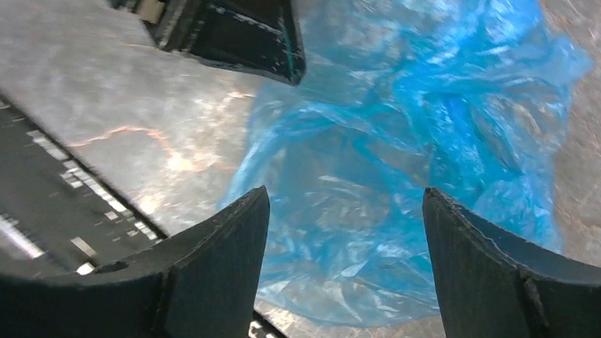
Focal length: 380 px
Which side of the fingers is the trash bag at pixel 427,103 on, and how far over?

Just about 5.9cm right.

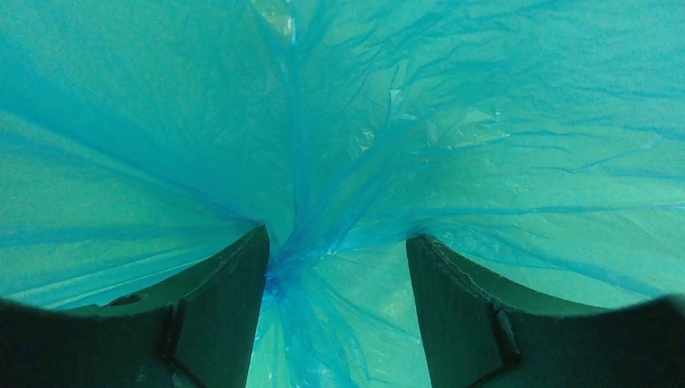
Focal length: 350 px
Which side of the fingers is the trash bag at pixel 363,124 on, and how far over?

Just about 1.1cm right.

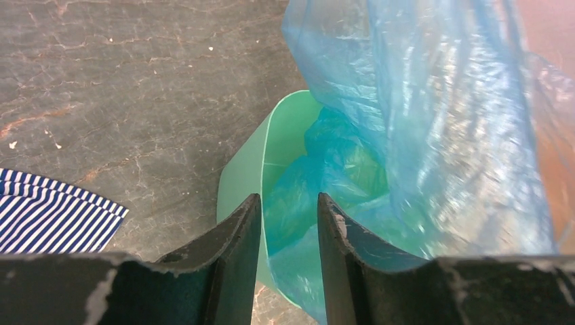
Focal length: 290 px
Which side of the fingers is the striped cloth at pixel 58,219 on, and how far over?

Just about 30.1cm left.

